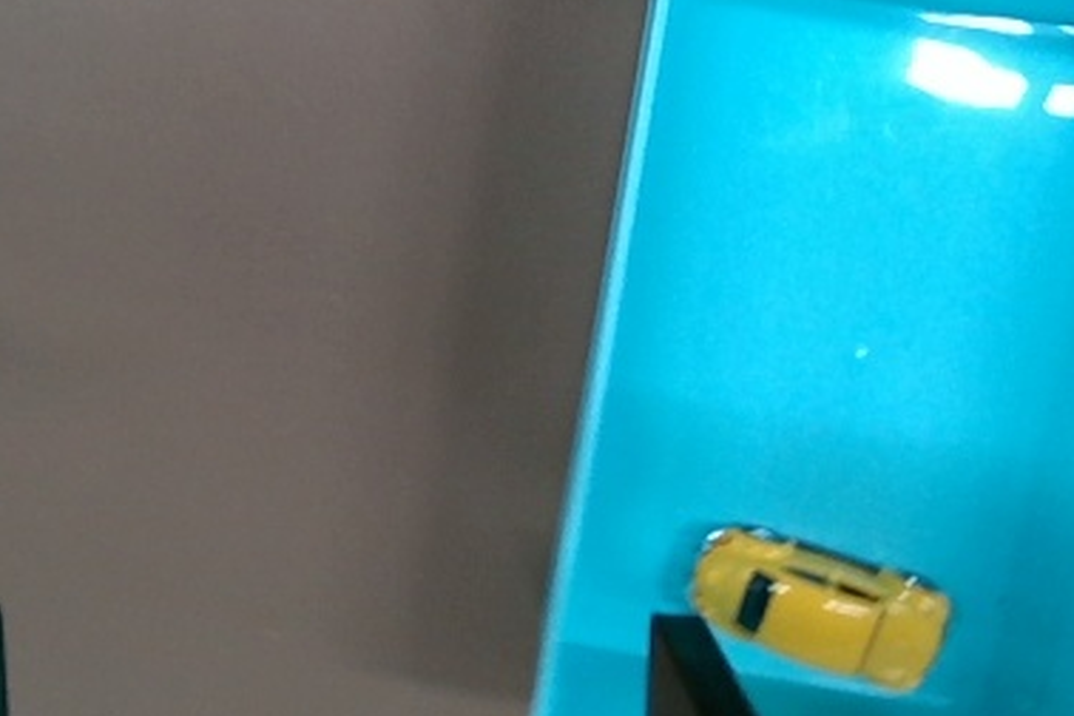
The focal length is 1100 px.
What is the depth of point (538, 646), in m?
0.488
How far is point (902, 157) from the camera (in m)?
0.452
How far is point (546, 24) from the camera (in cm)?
45.8
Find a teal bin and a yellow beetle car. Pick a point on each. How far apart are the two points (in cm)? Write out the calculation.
Teal bin: at (953, 316), depth ~ 45.7 cm
Yellow beetle car: at (839, 615), depth ~ 44.5 cm
Gap across the image ~ 13.1 cm
Depth gap = 45.7 - 44.5 = 1.2 cm
Distance = sqrt(gap across the image**2 + depth gap**2) = sqrt(13.1**2 + 1.2**2) = 13.2 cm
